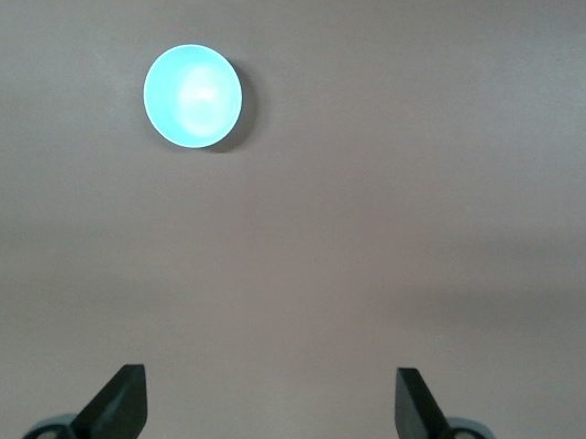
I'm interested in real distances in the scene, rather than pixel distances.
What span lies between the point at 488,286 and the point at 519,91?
0.841 ft

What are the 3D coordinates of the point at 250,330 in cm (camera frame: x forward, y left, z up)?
(60.8, 6.1, -15.9)

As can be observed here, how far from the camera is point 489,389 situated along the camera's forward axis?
59.4 cm

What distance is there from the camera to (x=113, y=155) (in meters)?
0.579

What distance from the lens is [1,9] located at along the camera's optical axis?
0.555 metres

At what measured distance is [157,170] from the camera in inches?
22.74

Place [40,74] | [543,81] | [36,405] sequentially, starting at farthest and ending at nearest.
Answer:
[36,405]
[40,74]
[543,81]

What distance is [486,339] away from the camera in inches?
22.89

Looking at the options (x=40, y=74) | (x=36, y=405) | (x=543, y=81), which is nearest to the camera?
(x=543, y=81)

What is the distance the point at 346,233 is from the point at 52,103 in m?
0.431

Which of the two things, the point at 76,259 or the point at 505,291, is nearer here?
the point at 505,291

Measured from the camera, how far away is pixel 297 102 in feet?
1.793

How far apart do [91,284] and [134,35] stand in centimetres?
34.8

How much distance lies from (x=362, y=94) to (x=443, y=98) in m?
0.102

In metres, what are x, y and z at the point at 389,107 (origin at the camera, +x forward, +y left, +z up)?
(0.538, -0.123, 0.143)

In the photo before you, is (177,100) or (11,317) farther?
(11,317)

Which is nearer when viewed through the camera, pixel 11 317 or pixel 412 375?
pixel 412 375

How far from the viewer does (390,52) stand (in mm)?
525

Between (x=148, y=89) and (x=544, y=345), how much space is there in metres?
0.625

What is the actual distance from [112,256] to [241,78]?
1.001 ft

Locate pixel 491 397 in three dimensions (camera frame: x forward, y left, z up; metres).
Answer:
(0.596, -0.285, -0.256)

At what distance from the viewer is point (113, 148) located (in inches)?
22.71

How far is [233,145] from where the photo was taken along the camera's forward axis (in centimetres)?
56.3
